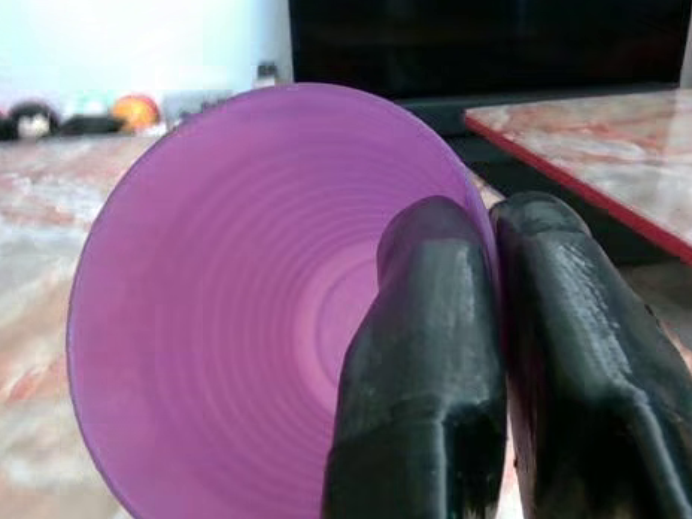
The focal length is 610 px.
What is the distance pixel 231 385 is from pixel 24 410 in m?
0.26

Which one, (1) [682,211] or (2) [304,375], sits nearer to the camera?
(2) [304,375]

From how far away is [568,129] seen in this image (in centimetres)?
91.3

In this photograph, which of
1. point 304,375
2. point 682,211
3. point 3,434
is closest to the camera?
point 304,375

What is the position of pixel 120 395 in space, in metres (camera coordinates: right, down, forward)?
(-0.044, 0.026, 0.120)

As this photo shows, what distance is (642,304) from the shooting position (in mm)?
66

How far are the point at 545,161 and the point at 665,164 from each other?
15.0 centimetres

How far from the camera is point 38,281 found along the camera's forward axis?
1.608 ft

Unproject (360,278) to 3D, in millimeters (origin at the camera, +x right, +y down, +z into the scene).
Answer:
(3, 4, 150)

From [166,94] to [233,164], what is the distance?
111.6cm

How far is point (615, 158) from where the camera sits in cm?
75.3

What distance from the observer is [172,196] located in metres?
0.13

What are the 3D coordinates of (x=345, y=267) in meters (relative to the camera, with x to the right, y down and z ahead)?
(0.000, 0.002, 0.148)

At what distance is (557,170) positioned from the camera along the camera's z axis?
2.360 feet

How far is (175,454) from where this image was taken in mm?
117

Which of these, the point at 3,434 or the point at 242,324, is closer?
the point at 242,324

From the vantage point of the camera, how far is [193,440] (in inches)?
4.78

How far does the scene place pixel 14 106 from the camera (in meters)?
1.10

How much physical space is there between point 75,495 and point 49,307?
0.20m

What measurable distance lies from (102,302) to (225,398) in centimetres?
3.3

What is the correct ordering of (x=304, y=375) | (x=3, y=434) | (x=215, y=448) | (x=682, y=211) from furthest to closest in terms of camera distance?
(x=682, y=211) > (x=3, y=434) > (x=304, y=375) > (x=215, y=448)

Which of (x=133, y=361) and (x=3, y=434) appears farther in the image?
(x=3, y=434)
